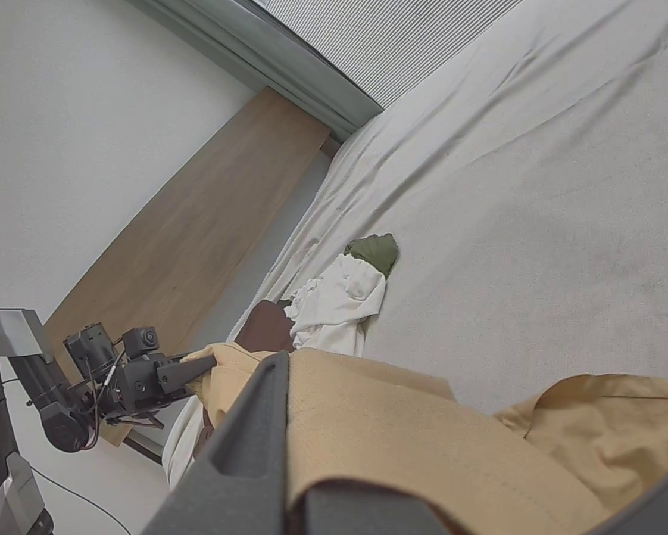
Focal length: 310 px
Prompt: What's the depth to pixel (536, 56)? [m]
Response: 0.444 metres

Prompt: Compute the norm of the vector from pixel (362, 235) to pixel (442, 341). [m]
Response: 0.365 metres

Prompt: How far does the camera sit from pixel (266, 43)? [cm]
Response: 103.1 centimetres

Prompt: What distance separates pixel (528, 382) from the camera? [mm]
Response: 242 millimetres

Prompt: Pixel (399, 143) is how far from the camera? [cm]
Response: 79.4 centimetres

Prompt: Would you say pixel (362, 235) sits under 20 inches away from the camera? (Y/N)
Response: N

